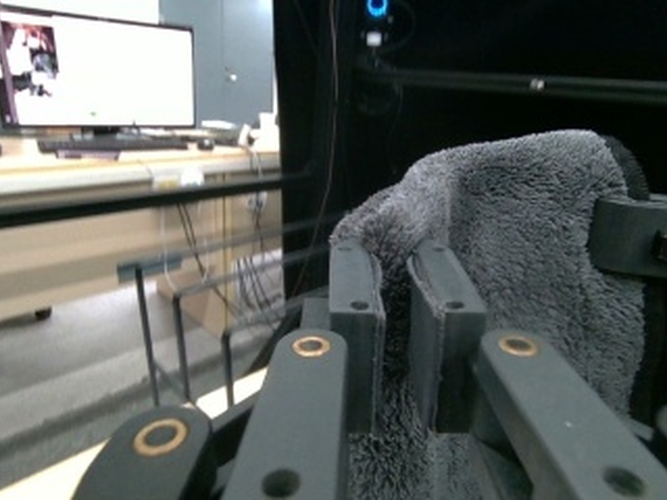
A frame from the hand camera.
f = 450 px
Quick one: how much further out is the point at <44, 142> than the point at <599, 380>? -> Around 125 cm deeper.
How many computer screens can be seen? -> There is one computer screen.
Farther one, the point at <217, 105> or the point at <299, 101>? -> The point at <217, 105> lies farther out.
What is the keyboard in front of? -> The computer screen on the desk
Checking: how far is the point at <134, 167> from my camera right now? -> About 135 cm.
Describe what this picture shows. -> A dark grey robot gripper is at a fluffy grey cloth, with a desk holding a computer screen in the background on the left and a black curtain behind.
